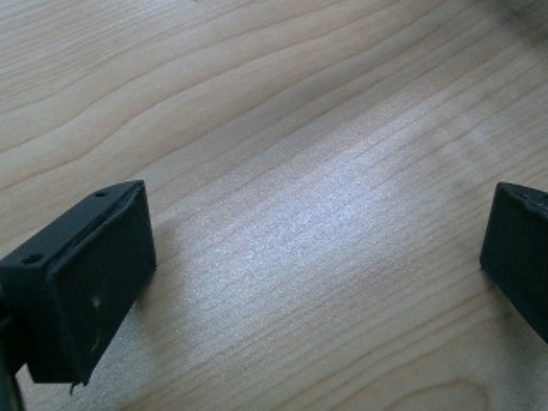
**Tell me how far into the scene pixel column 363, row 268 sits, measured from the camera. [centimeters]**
I'd say 10.4 centimeters.

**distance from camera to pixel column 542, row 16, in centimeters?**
Estimated at 13.5 centimeters.

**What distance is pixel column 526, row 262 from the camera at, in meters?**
Roughly 0.074 meters.

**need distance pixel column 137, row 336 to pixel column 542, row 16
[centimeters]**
roughly 17.8 centimeters

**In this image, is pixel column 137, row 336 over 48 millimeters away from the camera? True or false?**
True

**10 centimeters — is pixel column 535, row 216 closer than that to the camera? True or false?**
True

